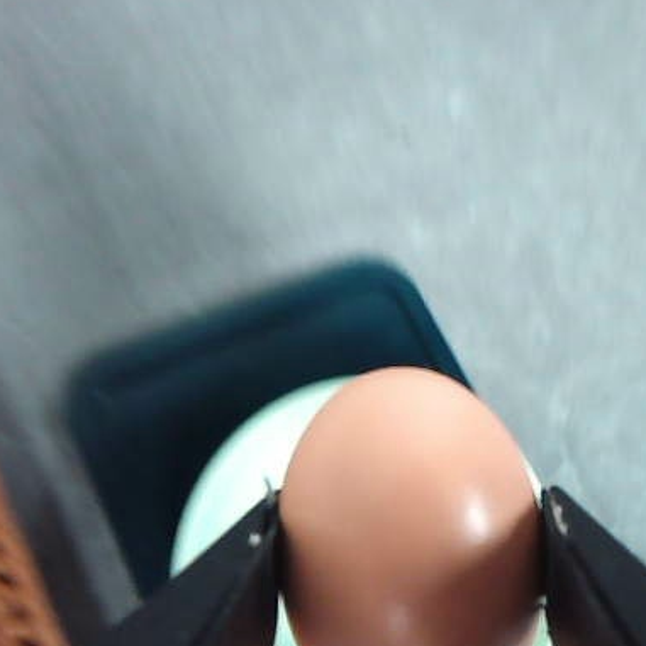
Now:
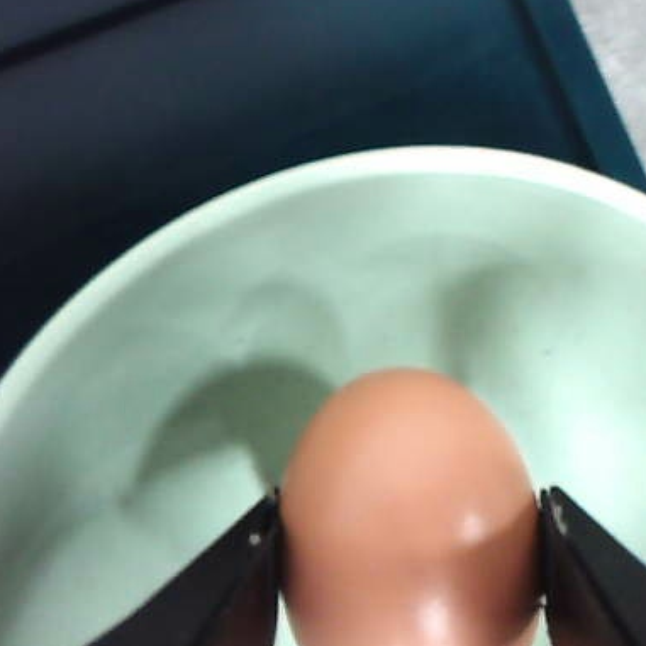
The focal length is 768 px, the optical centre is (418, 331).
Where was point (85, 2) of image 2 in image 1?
[221, 329]
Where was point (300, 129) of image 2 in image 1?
[312, 378]
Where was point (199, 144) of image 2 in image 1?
[267, 387]
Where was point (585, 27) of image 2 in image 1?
[444, 329]
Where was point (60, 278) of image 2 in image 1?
[204, 447]
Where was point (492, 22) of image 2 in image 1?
[400, 329]
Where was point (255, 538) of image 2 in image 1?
on the gripper
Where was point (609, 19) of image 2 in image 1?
[456, 325]
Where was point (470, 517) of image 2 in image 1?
moved
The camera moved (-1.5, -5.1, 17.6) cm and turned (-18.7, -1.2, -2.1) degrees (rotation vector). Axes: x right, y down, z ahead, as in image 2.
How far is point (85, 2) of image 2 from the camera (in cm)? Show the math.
In image 1: (221, 329)
Lens distortion: small
Without the rotation = (221, 329) rotated by (18.7, 1.2, 2.1) degrees = (232, 62)
Parallax in x = 232 − 85 = 147 px
Pixels from centre = 232 − 418 = -186 px
Depth = (focal length × move right − pixels from centre × move ahead) ÷ parallax = (768 × (-1.5) − (-186) × 17.6) ÷ 147 = (-1152 − (-3273.6)) ÷ 147 = 2121.6 ÷ 147 = 14.4 cm
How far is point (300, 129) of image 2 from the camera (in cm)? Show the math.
In image 1: (312, 378)
Lens distortion: small
Without the rotation = (312, 378) rotated by (18.7, 1.2, 2.1) degrees = (328, 119)
Parallax in x = 328 − 300 = 28 px
Pixels from centre = 328 − 418 = -90 px
Depth = (focal length × move right − pixels from centre × move ahead) ÷ parallax = (768 × (-1.5) − (-90) × 17.6) ÷ 28 = (-1152 − (-1584)) ÷ 28 = 432 ÷ 28 = 15.4 cm
